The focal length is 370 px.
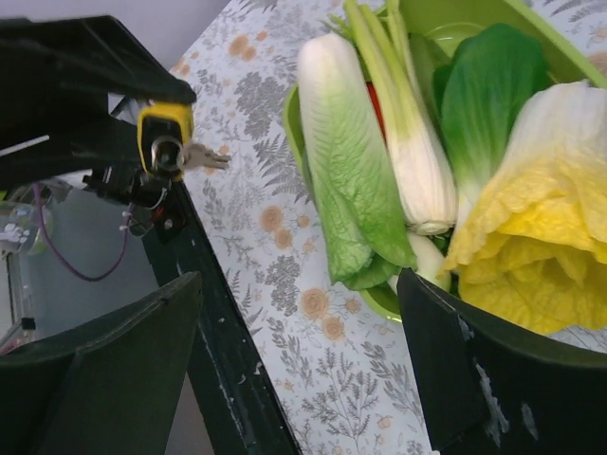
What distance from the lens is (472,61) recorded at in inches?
13.28

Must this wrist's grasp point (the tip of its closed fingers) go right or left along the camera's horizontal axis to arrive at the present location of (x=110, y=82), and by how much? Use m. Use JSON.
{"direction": "left", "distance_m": 0.115}

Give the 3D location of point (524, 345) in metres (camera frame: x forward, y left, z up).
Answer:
(0.077, -0.046, -0.024)

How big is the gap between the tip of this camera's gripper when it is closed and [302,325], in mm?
357

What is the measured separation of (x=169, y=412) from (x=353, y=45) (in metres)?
0.426

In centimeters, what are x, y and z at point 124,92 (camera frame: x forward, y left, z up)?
(22.7, 11.0, 8.5)

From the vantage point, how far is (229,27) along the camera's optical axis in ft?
2.357

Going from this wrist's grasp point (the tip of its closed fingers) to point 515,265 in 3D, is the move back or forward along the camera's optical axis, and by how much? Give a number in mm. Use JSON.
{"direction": "forward", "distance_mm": 102}

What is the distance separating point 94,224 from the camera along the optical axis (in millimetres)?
803

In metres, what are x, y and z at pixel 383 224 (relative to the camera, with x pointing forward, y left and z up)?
(0.322, -0.069, 0.006)

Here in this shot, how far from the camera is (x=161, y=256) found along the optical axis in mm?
664

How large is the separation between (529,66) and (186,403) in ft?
1.978

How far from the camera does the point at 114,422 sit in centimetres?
8.1

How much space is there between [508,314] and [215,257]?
0.431 metres

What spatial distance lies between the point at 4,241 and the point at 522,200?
995mm

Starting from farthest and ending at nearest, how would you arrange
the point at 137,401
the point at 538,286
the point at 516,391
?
the point at 538,286
the point at 137,401
the point at 516,391

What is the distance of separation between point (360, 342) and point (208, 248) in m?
0.299

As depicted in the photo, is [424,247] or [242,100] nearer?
[424,247]

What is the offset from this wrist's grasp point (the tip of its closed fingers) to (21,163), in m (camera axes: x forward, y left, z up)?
(0.081, 0.176, 0.062)

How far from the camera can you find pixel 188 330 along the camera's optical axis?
0.131 m

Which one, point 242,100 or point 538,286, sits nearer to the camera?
point 538,286

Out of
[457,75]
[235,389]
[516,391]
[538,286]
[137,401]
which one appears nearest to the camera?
[516,391]

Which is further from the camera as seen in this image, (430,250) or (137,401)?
(430,250)

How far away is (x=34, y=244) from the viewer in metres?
0.865

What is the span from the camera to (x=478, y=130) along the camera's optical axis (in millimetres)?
332

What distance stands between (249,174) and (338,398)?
354 millimetres

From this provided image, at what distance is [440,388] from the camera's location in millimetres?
104
